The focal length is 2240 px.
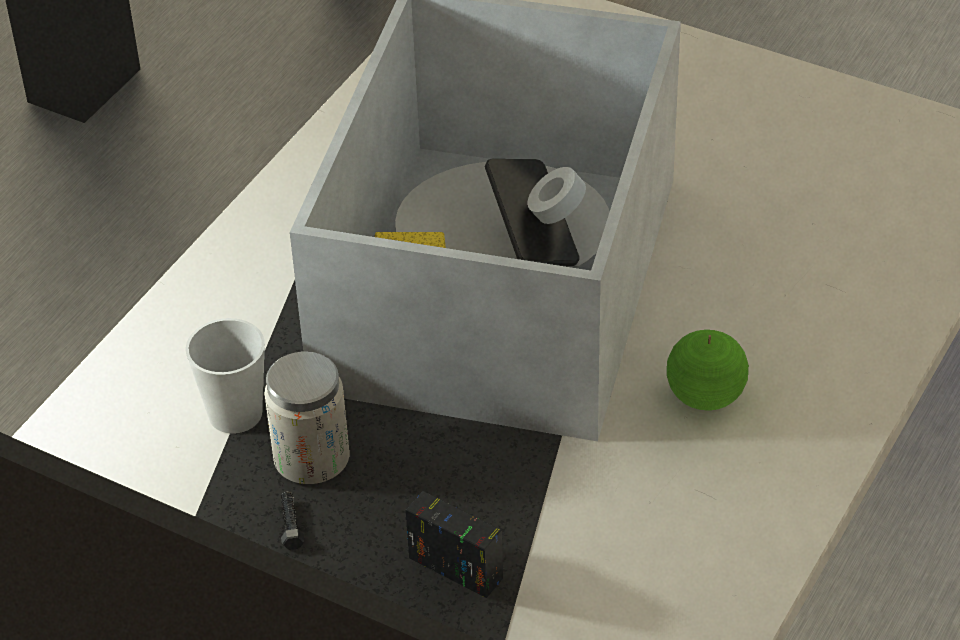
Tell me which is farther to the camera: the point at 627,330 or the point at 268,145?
the point at 268,145

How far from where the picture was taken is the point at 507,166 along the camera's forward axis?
7.654ft

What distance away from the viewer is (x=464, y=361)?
217.7cm

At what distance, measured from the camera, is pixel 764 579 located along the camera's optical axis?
2.08 metres

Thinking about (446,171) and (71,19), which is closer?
(446,171)

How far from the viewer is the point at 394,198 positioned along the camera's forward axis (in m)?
2.45

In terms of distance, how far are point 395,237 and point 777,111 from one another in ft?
1.79

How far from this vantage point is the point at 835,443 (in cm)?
220.1

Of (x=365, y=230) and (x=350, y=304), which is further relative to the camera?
(x=365, y=230)

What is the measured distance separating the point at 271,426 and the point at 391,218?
15.20 inches

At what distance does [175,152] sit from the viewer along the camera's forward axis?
381.5cm

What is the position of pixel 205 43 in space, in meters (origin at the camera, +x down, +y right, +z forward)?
(-0.498, -0.495, 4.029)

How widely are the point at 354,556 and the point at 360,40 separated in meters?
2.05

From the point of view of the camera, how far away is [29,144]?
3841mm

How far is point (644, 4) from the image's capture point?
4078mm

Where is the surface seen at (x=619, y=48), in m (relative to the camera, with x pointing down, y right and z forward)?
(-0.286, 0.147, 2.359)

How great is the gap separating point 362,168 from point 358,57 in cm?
172.5
